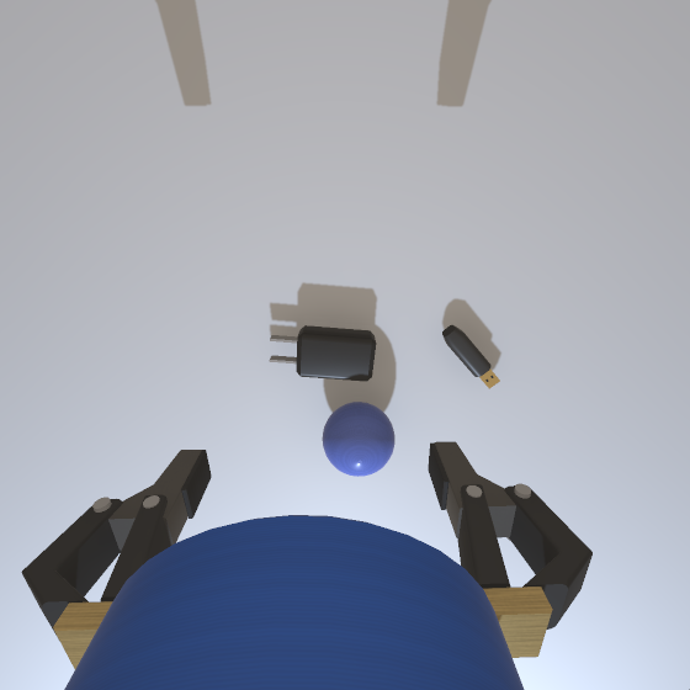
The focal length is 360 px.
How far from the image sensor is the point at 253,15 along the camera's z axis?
0.16 meters

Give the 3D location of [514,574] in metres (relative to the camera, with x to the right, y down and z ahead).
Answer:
(0.134, 0.181, 0.288)

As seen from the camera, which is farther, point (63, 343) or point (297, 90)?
point (63, 343)

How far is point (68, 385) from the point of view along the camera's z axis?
0.23 metres

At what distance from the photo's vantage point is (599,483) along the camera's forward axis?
256 mm

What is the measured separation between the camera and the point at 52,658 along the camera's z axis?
1.061ft

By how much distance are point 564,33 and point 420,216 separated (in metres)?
0.10

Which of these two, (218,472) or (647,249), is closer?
(647,249)

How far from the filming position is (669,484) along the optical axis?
256mm

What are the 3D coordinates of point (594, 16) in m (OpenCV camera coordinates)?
(0.111, -0.146, 0.162)

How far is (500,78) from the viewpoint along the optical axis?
0.559 ft

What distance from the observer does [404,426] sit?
238 millimetres

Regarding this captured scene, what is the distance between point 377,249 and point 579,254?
0.11 meters

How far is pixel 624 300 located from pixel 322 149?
18.7 cm

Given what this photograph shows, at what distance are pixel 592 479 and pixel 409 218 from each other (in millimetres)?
221

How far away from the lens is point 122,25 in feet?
0.53

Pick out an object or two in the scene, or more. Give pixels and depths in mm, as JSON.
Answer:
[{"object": "ball", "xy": [359, 439], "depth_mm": 195}, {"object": "plug", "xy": [470, 355], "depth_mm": 206}]

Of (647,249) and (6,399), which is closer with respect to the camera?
(647,249)
